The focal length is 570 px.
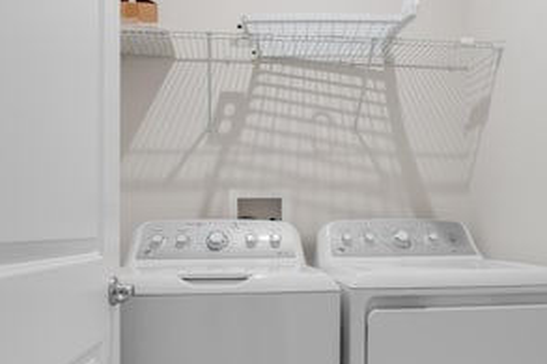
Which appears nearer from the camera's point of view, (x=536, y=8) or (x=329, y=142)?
(x=536, y=8)

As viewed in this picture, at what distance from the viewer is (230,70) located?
7.76ft

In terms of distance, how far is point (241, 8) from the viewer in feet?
7.84

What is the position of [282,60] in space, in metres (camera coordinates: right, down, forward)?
(0.04, -0.48, 2.40)

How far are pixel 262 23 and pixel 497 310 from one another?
1261mm

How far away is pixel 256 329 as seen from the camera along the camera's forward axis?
1474mm

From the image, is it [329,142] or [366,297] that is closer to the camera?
[366,297]

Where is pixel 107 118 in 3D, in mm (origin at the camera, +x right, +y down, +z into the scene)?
(-334, -122, 1181)

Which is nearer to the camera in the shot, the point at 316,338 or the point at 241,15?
the point at 316,338

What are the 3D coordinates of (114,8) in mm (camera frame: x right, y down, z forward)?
(-333, -358, 1267)

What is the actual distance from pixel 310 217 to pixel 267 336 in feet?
2.94

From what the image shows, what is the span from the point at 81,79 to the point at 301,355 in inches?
34.8

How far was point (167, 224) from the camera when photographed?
202 cm

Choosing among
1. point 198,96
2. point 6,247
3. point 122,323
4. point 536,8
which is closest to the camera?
point 6,247

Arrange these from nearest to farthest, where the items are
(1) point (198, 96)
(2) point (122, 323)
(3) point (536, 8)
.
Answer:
1. (2) point (122, 323)
2. (3) point (536, 8)
3. (1) point (198, 96)

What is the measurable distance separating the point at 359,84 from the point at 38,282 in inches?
72.9

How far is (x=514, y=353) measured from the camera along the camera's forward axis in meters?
1.55

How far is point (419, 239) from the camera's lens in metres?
2.15

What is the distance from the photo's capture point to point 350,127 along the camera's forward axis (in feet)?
7.88

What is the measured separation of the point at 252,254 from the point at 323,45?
0.86m

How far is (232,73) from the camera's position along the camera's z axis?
2365 mm

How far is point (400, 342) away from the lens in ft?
4.96

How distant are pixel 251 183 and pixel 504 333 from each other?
114 cm
